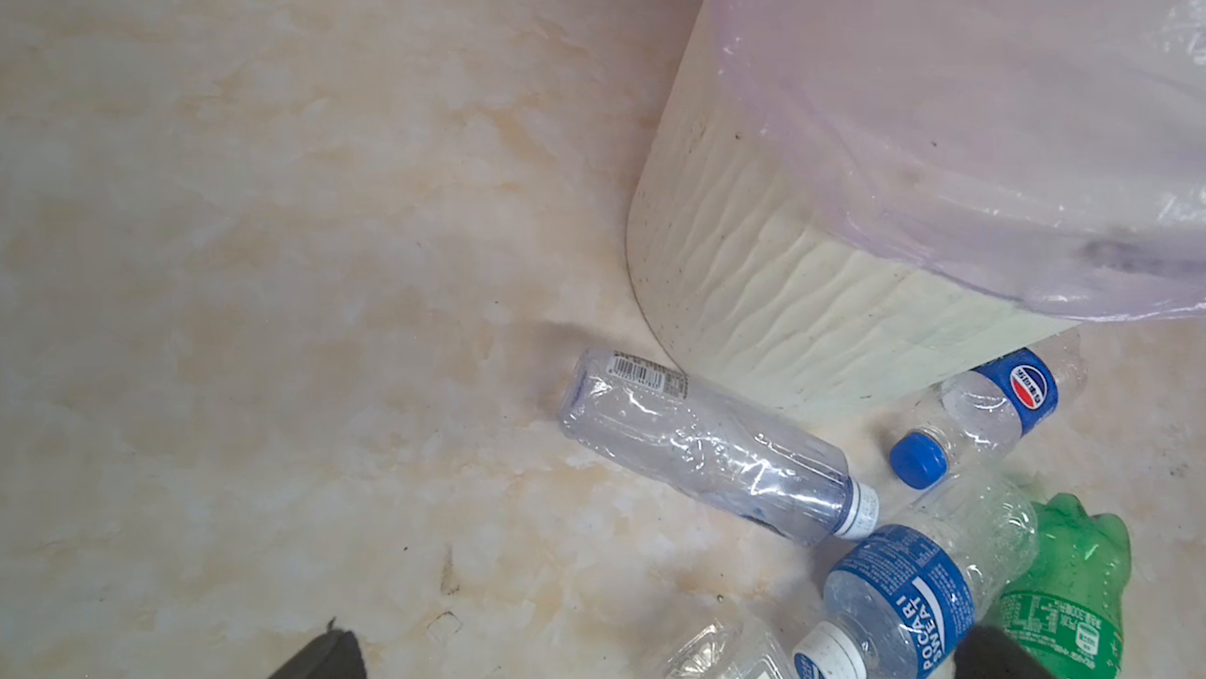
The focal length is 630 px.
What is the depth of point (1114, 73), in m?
0.15
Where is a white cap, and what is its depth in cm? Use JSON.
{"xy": [826, 656], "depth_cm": 30.5}
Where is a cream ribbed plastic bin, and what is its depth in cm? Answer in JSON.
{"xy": [808, 324], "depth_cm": 28.6}
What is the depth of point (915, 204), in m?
0.20
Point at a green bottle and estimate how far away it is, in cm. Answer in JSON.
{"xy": [1058, 612], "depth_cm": 34.7}
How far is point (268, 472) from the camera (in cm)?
30.0
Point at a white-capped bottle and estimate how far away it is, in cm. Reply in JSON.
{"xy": [658, 421], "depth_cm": 31.9}
